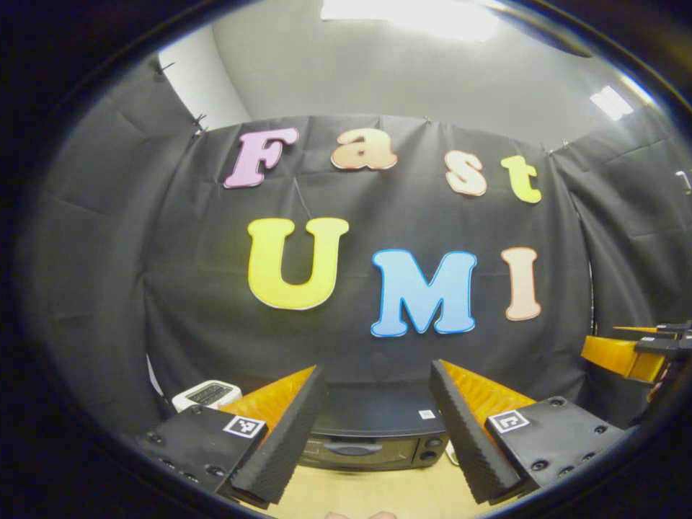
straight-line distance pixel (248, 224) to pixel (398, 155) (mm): 592
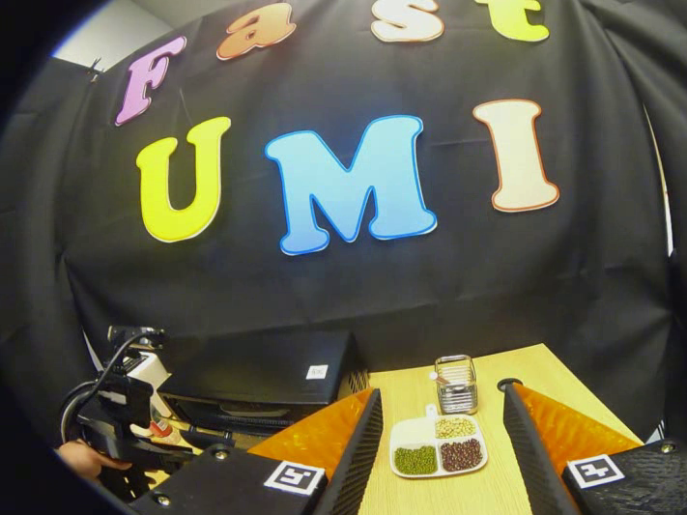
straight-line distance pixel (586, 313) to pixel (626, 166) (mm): 463
